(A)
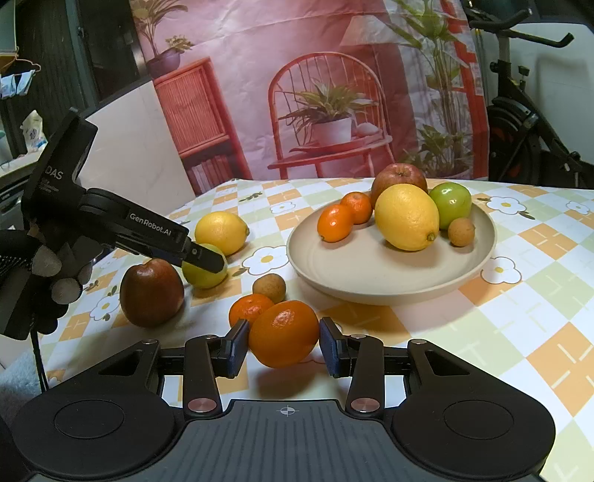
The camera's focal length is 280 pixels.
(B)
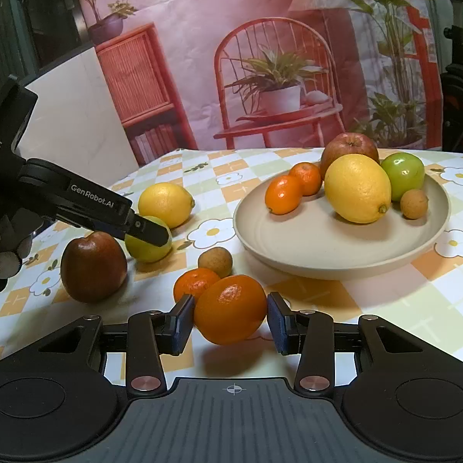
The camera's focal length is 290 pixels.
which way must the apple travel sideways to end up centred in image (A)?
left

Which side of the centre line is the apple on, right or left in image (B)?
right

